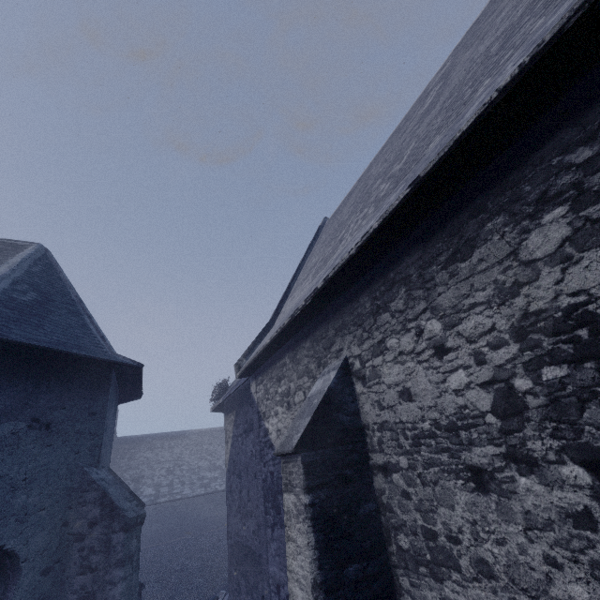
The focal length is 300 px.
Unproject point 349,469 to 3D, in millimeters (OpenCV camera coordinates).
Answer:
(612, 2103, 3729)

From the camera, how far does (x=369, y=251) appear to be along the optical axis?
3818 millimetres

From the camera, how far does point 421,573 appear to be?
3.05 meters

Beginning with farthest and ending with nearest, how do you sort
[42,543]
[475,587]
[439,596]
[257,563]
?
[257,563] > [42,543] > [439,596] > [475,587]

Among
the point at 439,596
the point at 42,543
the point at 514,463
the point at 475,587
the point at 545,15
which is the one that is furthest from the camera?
the point at 42,543

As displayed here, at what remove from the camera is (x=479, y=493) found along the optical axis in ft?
8.53

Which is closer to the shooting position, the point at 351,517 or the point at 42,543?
the point at 351,517

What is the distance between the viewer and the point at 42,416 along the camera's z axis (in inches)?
235

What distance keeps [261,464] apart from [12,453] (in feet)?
15.7

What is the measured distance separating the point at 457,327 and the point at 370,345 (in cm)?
131

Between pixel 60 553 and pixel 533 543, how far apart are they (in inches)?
298

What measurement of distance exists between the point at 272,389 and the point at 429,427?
4477 mm

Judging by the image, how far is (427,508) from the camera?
9.98 ft

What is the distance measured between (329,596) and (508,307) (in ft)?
10.9

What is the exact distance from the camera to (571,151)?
2.21 meters

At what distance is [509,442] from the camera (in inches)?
95.3

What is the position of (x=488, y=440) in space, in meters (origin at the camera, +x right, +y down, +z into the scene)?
(1.62, 1.20, 2.57)

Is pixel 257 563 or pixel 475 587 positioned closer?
pixel 475 587

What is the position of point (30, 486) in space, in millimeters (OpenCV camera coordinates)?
(-4917, 3395, 5473)

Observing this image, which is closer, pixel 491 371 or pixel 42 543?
pixel 491 371

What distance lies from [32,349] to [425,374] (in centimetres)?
727

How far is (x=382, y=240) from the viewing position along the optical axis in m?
3.64

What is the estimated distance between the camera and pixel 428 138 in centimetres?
488
